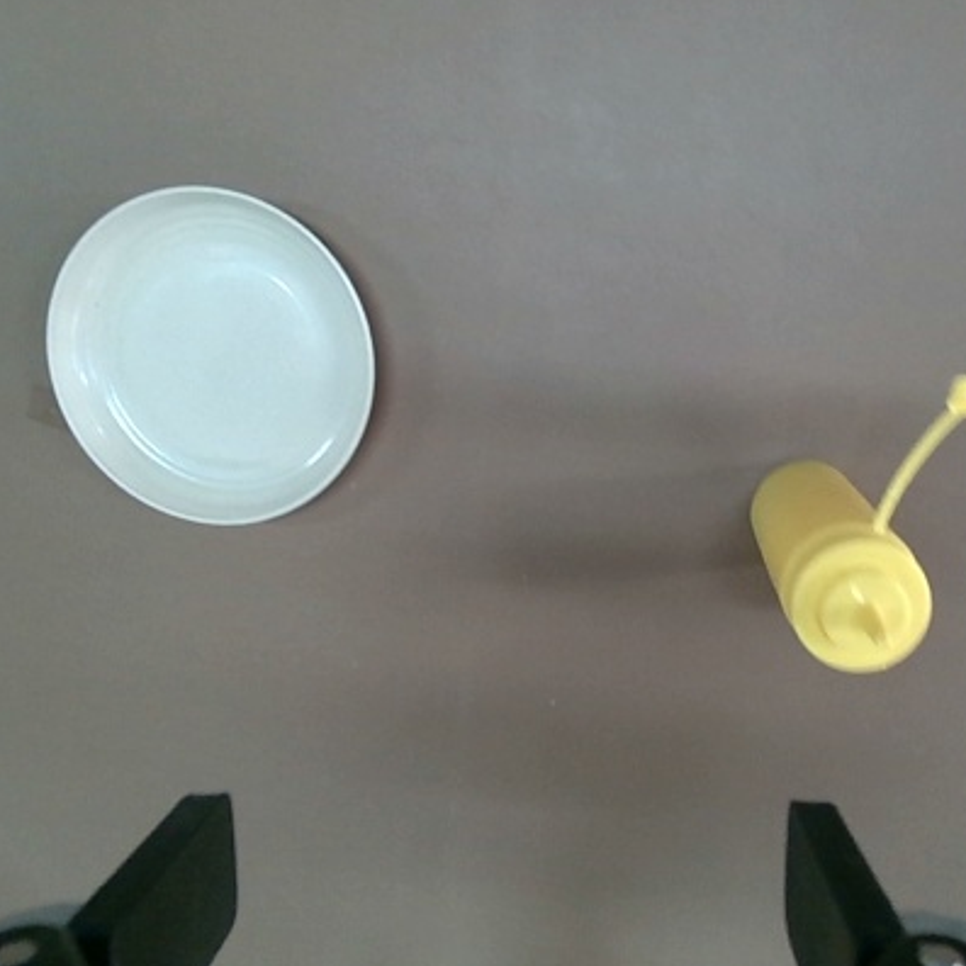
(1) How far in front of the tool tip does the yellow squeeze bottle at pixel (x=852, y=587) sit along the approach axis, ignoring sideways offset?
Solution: roughly 243 millimeters
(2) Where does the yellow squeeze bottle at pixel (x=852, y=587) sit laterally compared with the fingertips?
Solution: right 131 millimeters
